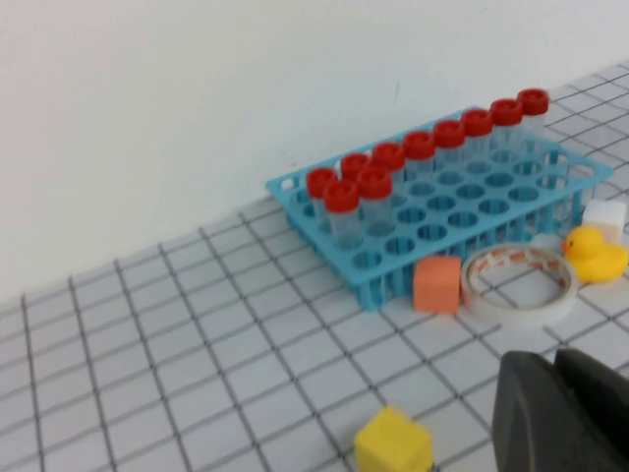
<question>Let's figure out how wide the orange block is. Measure in millimeters. A rough figure will do.</question>
<answer>36 mm.</answer>
<question>What's the minimum gripper opening that fits around the red cap at [507, 112]? Measure in millimeters. A rough figure will do.</question>
<answer>28 mm.</answer>
